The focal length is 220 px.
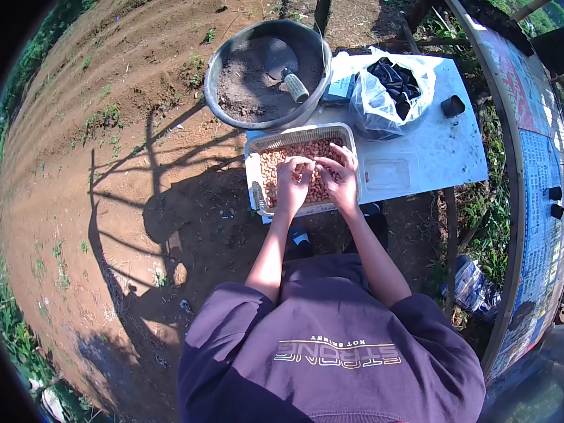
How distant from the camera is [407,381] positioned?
0.15 m

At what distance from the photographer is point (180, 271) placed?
121.6 centimetres

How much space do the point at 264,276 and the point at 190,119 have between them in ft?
4.35

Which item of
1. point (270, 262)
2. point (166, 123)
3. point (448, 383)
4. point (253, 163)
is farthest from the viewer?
point (166, 123)

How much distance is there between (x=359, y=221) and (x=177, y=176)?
1.14 m

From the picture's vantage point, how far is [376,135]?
1.600 feet

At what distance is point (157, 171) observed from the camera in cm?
117.7

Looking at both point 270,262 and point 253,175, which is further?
point 253,175

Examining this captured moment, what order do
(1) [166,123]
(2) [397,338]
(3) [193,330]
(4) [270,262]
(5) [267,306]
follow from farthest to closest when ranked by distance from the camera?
(1) [166,123] → (4) [270,262] → (5) [267,306] → (3) [193,330] → (2) [397,338]

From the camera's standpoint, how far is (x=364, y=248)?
1.365ft

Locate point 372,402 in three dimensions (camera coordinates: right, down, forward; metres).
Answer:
(0.083, 0.194, 0.139)

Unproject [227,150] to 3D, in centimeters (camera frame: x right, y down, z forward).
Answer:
(-32.3, -35.1, 121.1)

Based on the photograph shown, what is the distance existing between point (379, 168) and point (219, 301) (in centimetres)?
53.4

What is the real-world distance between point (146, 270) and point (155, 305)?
28.0cm

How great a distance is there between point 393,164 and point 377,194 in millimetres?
104

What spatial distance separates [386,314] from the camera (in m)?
0.28

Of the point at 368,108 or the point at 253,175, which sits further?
the point at 253,175

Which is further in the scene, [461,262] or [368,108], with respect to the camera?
[461,262]

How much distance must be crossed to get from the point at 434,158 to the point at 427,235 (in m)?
0.82

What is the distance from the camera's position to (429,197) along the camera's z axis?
1127mm

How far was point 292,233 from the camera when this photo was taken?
1288mm

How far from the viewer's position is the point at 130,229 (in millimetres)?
1232

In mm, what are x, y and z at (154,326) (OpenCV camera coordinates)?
(-1023, 862, 1300)
